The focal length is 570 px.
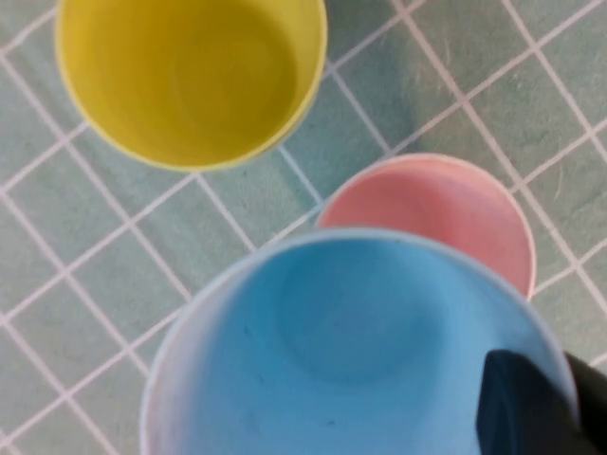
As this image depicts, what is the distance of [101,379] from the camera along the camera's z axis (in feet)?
0.899

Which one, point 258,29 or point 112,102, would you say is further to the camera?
point 258,29

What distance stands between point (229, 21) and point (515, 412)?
0.667 feet

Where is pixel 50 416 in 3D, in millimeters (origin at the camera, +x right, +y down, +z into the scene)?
(-117, 87, 276)

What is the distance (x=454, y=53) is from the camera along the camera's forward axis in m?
0.253

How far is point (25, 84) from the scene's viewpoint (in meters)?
0.255

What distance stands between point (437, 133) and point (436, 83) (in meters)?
0.021

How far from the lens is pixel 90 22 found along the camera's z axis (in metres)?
0.178

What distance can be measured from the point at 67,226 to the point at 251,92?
104 mm

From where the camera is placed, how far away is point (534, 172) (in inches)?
10.24

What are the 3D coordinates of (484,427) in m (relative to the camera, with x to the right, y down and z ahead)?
(0.037, 0.037, 0.112)

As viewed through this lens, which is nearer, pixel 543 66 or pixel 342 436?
pixel 342 436

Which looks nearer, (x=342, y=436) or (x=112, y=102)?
(x=342, y=436)

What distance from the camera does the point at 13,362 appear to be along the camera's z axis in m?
0.273

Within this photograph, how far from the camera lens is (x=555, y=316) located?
0.269 metres

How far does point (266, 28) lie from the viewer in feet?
0.794

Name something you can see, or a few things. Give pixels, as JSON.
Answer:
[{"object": "light blue cup", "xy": [351, 350]}]

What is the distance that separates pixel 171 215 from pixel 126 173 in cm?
2.7
